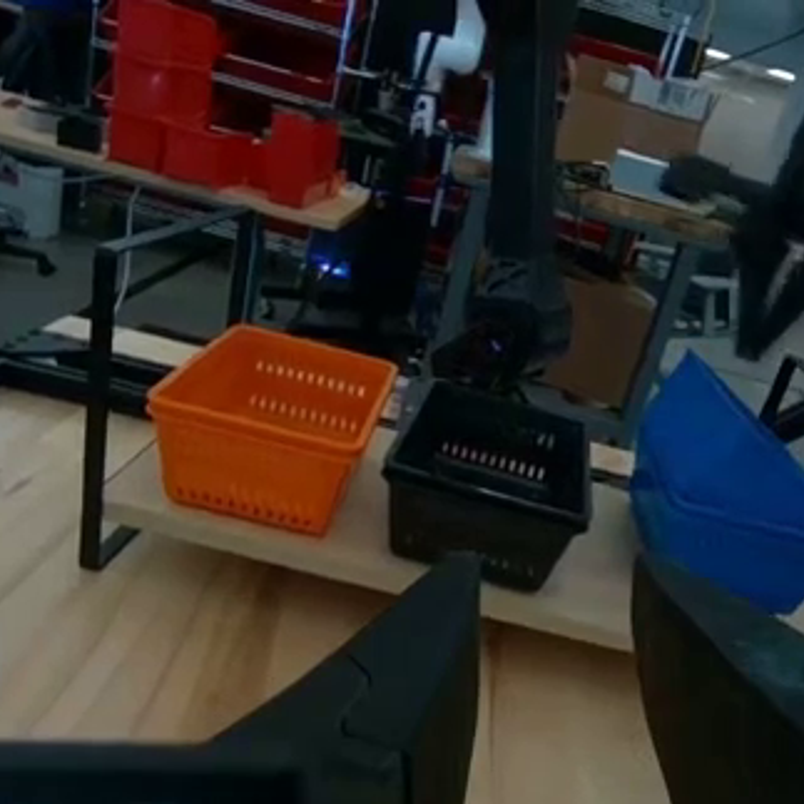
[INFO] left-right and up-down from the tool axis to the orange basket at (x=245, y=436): left by 14cm; down by 8cm
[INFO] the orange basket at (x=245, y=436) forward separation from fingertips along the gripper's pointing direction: 30cm
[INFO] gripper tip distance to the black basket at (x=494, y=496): 32cm
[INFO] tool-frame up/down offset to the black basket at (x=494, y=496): down by 11cm
